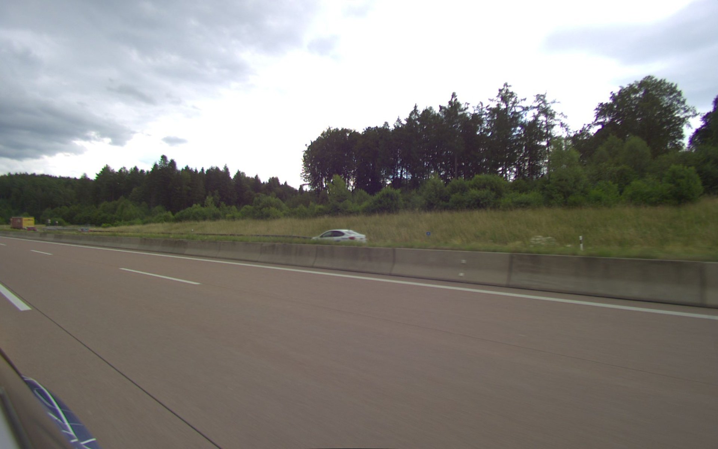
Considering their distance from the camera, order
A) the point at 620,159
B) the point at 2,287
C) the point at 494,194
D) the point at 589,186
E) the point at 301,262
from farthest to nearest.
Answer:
1. the point at 620,159
2. the point at 494,194
3. the point at 589,186
4. the point at 301,262
5. the point at 2,287

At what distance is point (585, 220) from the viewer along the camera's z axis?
30.2 meters

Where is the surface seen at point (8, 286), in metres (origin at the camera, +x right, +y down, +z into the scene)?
(-9.27, 1.65, 10.02)

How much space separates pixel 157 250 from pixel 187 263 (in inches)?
326

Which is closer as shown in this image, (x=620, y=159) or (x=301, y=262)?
(x=301, y=262)

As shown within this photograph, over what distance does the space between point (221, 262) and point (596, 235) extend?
25876 millimetres

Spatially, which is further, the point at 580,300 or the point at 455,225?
the point at 455,225

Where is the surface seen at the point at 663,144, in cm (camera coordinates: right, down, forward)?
(5894, -1463, 7099)

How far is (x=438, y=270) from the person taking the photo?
34.1 feet

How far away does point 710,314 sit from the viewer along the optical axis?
6.10m

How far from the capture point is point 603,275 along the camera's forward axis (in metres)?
7.87

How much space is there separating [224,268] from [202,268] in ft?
3.02

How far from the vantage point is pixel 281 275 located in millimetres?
11816

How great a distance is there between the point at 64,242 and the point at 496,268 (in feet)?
144

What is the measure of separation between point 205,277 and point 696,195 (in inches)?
1371

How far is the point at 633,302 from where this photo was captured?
717cm

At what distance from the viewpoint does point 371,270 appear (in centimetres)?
1185

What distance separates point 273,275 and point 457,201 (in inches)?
1300

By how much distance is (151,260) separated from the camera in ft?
60.2

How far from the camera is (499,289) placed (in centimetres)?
889

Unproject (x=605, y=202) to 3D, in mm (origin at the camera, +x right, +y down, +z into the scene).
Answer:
(21822, -1777, 32283)

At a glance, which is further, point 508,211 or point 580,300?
point 508,211

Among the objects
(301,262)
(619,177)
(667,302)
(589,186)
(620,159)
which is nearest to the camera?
(667,302)
